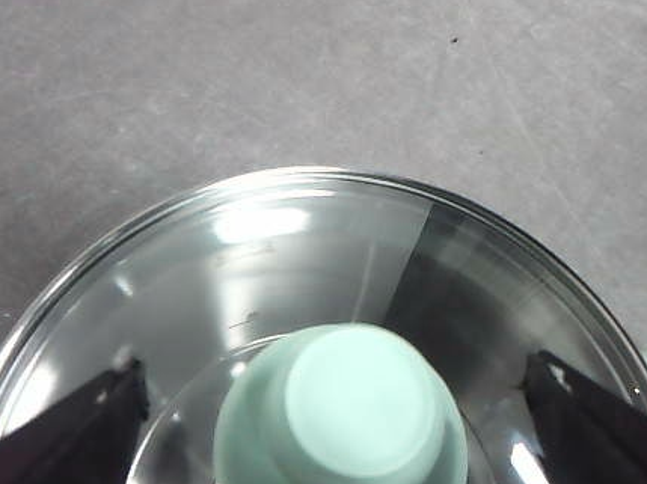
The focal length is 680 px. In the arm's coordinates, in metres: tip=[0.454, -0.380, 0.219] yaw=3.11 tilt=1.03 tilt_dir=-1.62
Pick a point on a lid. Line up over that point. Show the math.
Lid: pixel (257, 257)
Where the gripper would land: (342, 376)
Offset right in the image ≈ -0.022 m
Offset up in the image ≈ 0.053 m
Image right, in the arm's axes = (cos(yaw), sin(yaw)) = (cos(3.11), sin(3.11)) = (-1.000, 0.032)
Image up, in the arm's axes = (-sin(yaw), cos(yaw)) = (-0.032, -1.000)
Move = offset right × image right + offset up × image up = -0.022 × (-1.000, 0.032) + 0.053 × (-0.032, -1.000) = (0.020, -0.054) m
Target = tip + move = (0.454, -0.380) + (0.020, -0.054) = (0.474, -0.434) m
Length of the move = √(0.020² + (-0.054)²) = 0.058 m
Lined up already (within 0.02 m)? 0.058 ≥ 0.02, so no
